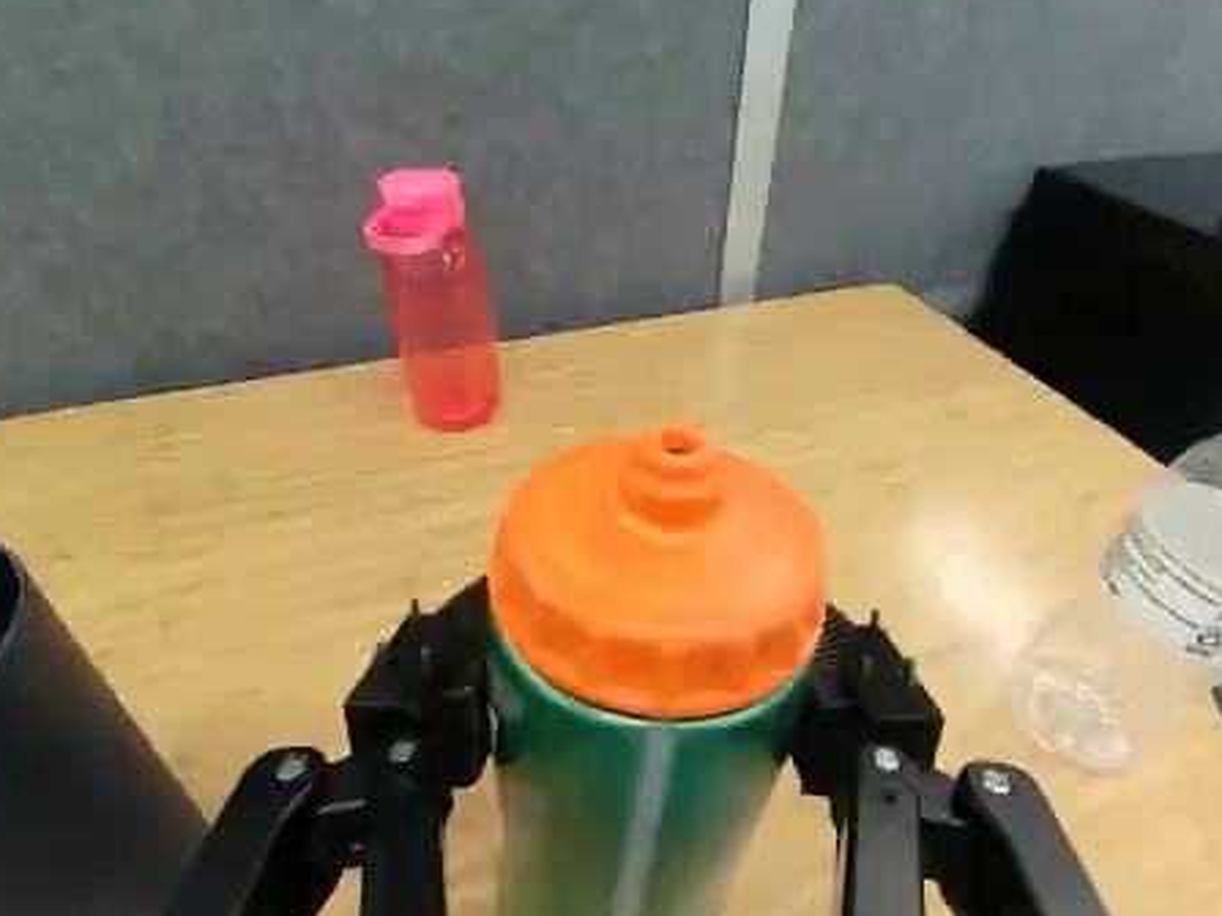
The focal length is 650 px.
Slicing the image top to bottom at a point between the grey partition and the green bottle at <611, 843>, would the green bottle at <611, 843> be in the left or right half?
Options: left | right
right

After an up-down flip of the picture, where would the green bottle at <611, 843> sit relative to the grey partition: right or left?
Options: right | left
right

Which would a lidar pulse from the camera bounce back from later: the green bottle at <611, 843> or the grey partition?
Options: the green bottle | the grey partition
the grey partition

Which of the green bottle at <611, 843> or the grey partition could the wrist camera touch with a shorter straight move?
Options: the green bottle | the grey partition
the green bottle

